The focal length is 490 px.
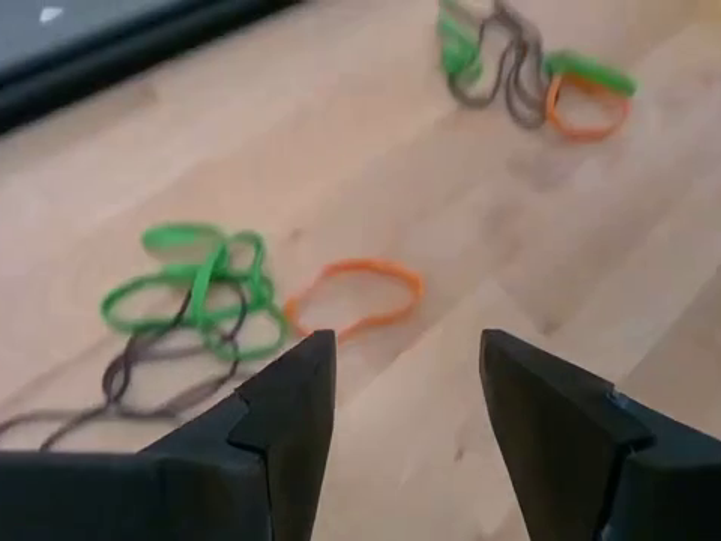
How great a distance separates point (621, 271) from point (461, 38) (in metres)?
0.185

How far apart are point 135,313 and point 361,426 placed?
0.119 m

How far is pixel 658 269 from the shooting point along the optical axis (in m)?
0.304

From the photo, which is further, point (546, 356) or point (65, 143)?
point (65, 143)

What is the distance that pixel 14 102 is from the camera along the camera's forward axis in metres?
0.233

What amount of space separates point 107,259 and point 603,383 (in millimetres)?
225

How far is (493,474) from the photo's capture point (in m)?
0.240

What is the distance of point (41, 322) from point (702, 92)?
0.464 meters

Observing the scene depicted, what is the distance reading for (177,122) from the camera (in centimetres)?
26.5

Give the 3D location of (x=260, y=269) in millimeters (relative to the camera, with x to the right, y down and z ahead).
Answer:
(-50, 0, 244)

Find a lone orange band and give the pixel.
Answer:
[355, 295]

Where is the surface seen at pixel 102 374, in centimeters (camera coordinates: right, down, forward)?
(-11.5, 4.7, 21.6)

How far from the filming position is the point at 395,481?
22.8cm

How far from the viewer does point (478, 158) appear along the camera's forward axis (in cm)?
30.1

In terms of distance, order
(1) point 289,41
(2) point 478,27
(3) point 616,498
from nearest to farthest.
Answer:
(3) point 616,498 → (1) point 289,41 → (2) point 478,27

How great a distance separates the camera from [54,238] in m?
0.232

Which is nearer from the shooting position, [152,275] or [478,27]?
[152,275]

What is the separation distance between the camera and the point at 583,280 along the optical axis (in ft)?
0.947
